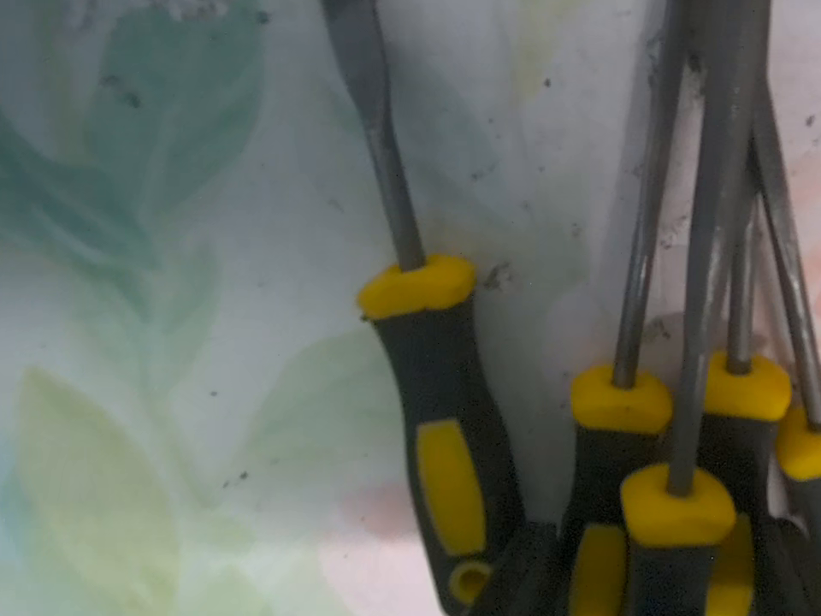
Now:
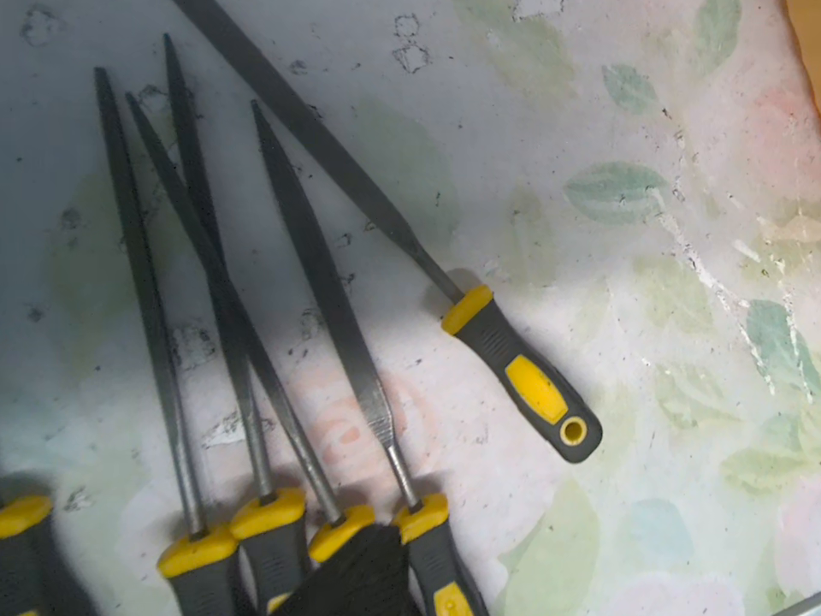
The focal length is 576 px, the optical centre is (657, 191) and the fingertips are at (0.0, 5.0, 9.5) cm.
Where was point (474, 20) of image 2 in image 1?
out of view
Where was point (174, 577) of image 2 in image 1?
[585, 430]
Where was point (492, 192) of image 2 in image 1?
out of view
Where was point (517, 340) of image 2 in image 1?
out of view
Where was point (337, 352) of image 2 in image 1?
out of view
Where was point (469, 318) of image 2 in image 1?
out of view
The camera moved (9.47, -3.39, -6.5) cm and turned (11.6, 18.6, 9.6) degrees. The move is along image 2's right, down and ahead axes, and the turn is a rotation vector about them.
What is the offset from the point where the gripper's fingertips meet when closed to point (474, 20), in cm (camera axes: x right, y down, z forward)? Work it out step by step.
In image 1: out of view, so can't triangulate
Estimated depth ≈ 17.1 cm
Right of the camera ≈ -5.4 cm
Down from the camera ≈ -4.8 cm
From the fingertips = (right, down, depth) − fingertips = (-5.4, -4.8, 17.1) − (0.0, 5.0, 9.5) = (-5.4, -9.8, 7.6) cm
Between the fingers? no
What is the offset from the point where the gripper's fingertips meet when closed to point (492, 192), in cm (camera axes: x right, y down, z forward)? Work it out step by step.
In image 1: out of view, so can't triangulate
Estimated depth ≈ 17.7 cm
Right of the camera = (x − centre x) × depth ÷ focal length = (492 − 657) × 17.7 ÷ 576 = -5.1 cm
Down from the camera = (y − centre y) × depth ÷ focal length = (192 − 191) × 17.7 ÷ 576 = 0.0 cm
From the fingertips = (right, down, depth) − fingertips = (-5.1, 0.0, 17.7) − (0.0, 5.0, 9.5) = (-5.1, -5.0, 8.2) cm
Between the fingers? no
